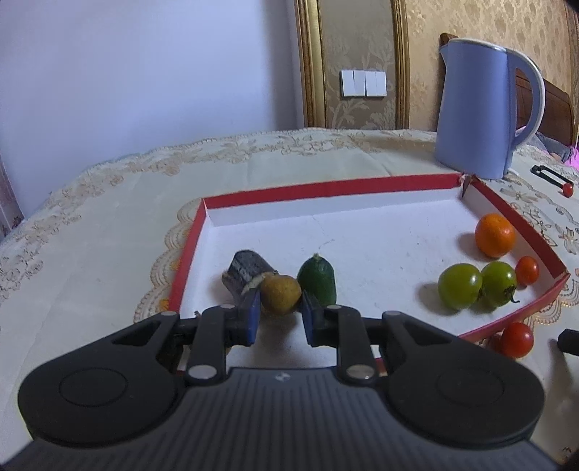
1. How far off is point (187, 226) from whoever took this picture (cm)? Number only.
28.6
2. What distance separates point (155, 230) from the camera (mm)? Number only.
284
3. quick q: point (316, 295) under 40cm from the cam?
Yes.
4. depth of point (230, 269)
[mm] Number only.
172
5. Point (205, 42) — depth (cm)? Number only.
66.8
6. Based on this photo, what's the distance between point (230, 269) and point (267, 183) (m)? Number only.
0.204
